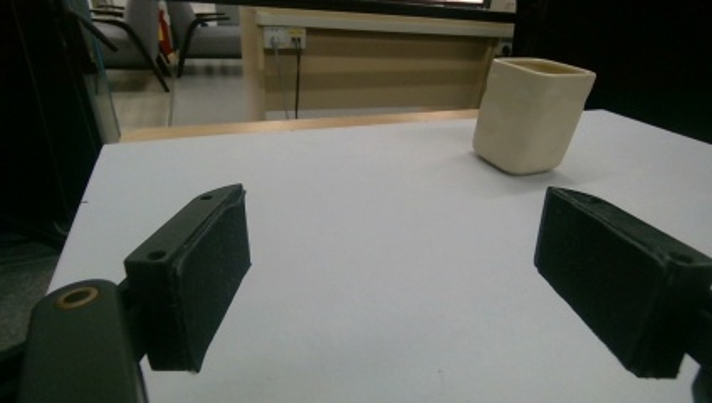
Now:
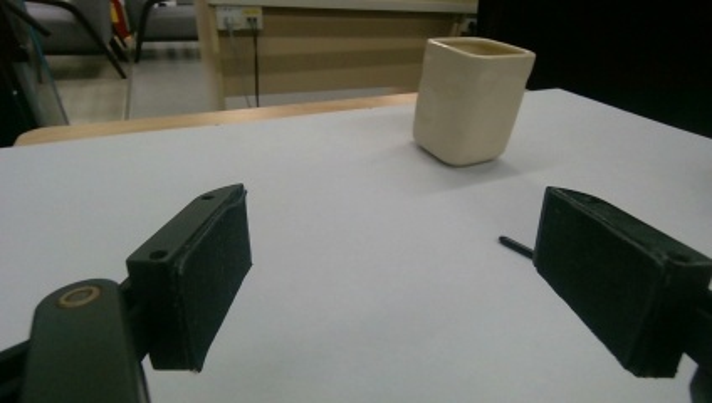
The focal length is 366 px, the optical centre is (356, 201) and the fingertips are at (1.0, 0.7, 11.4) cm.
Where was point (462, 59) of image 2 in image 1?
[529, 77]
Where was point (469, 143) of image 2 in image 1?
[530, 154]
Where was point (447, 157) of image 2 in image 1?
[507, 166]
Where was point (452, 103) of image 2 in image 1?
[516, 116]
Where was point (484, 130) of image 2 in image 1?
[545, 142]
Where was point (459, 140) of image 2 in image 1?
[520, 150]
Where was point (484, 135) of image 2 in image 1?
[544, 147]
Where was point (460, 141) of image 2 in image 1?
[522, 152]
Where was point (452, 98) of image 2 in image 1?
[517, 111]
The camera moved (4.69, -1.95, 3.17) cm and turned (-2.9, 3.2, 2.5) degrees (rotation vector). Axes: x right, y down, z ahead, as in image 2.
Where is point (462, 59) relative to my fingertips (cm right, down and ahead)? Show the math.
Same point in image 1: (529, 77)
Lens distortion: small
Corrected for the turn = (529, 77) rotated by (2.9, -3.2, -2.5) degrees = (502, 52)
Disparity in x = 502 − 462 = 40 px
Pixels from centre = 502 − 356 = 146 px
Depth = (focal length × move right − pixels from centre × move ahead) / disparity = (366 × 4.69 − 146 × 3.17) / 40 = (1716.54 − 462.82) / 40 = 1253.72 / 40 = 31.3 cm
Right of the camera = (x − centre x) × depth / focal length = (462 − 356) × 31.3 / 366 = 9.1 cm
Down from the camera = (y − centre y) × depth / focal length = (59 − 201) × 31.3 / 366 = -12.1 cm
From the fingertips = (right, down, depth) − fingertips = (9.1, -12.1, 31.3) − (1.0, 0.7, 11.4) = (8.1, -12.8, 19.9) cm
Between the fingers? no
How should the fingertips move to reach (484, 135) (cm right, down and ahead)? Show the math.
Same point in image 1: (544, 147)
Lens distortion: small
Corrected for the turn = (544, 147) rotated by (2.9, -3.2, -2.5) degrees = (518, 122)
Disparity in x = 518 − 484 = 34 px
Pixels from centre = 518 − 356 = 162 px
Depth = (focal length × move right − pixels from centre × move ahead) / disparity = (366 × 4.69 − 162 × 3.17) / 34 = (1716.54 − 513.54) / 34 = 1203 / 34 = 35.4 cm
Right of the camera ≈ 12.5 cm
Down from the camera ≈ -6.5 cm
From the fingertips = (right, down, depth) − fingertips = (12.5, -6.5, 35.4) − (1.0, 0.7, 11.4) = (11.5, -7.2, 24.0) cm
Between the fingers? no
